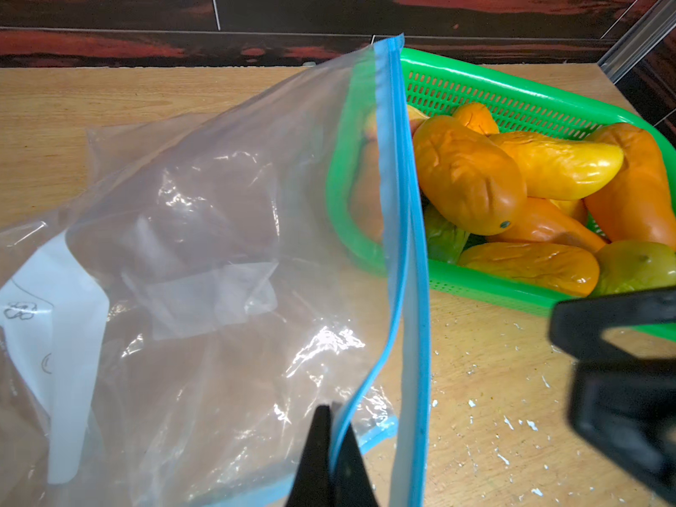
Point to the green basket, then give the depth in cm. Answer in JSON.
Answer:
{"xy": [523, 94], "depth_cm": 35.1}

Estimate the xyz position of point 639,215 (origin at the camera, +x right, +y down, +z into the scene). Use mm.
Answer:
(290, -35, 287)

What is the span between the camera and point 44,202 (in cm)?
27.6

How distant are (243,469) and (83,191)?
0.988ft

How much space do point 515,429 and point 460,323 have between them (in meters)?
0.100

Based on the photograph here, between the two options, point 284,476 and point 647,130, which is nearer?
point 284,476

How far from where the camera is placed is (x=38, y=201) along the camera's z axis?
0.275 m

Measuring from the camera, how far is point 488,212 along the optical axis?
23.9cm

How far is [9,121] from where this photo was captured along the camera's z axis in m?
0.306

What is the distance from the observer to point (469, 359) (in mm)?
293

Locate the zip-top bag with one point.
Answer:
(195, 263)

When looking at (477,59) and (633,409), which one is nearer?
(633,409)

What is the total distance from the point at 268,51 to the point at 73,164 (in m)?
0.287

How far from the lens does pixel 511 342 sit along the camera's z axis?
1.015ft

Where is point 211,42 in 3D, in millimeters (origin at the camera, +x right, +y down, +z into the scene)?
(-173, -270, 382)

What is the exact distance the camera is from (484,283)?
22.9 cm

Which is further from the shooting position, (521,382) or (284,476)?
(521,382)

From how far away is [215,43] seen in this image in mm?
385

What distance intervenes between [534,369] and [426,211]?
192 mm
